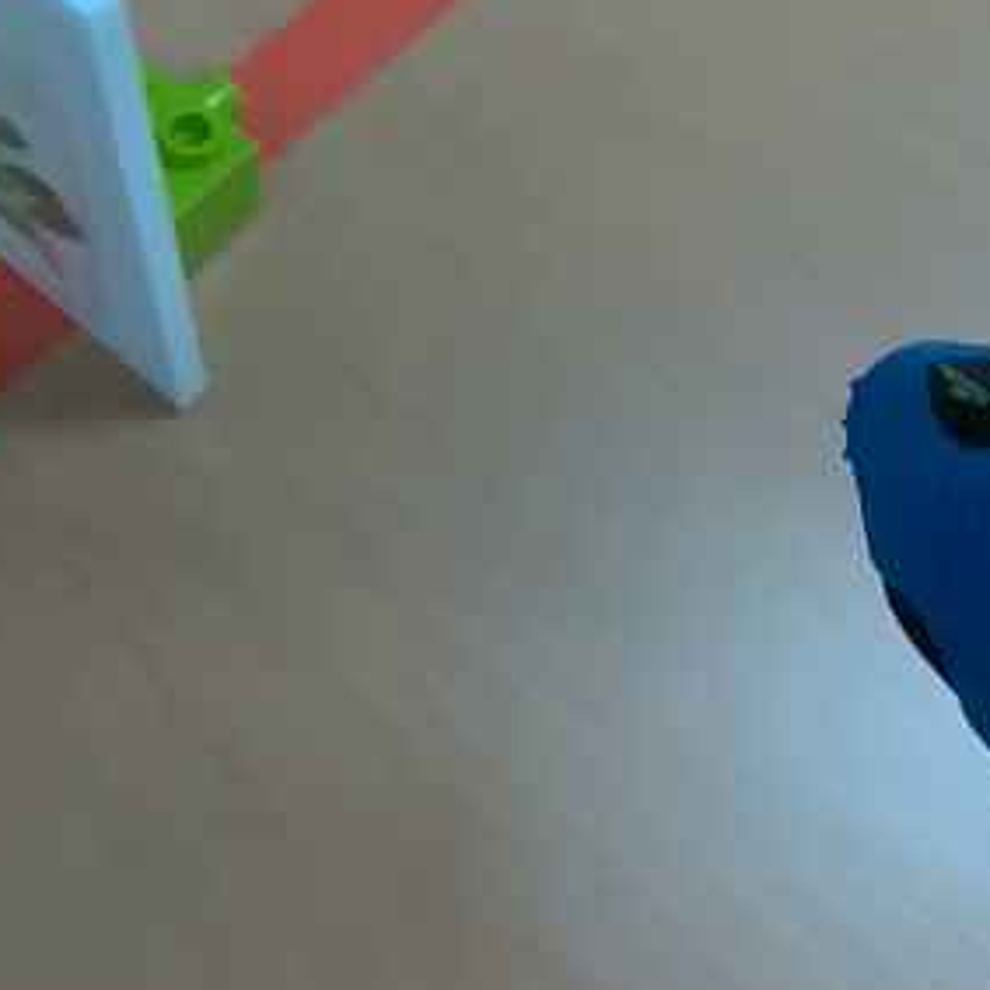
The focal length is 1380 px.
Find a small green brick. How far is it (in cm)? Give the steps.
Location: (208, 162)
Edges: (193, 79), (226, 240)
Size in the image = sqrt((226 - 193)^2 + (240 - 79)^2) = 164 px
Real size: about 2.8 cm
Distance from the camera = focal length * real size / size in the image = 1380 * 2.8 / 164 = 23.6 cm
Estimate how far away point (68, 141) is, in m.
0.18
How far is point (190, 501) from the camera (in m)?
0.23
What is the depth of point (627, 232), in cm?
25.0
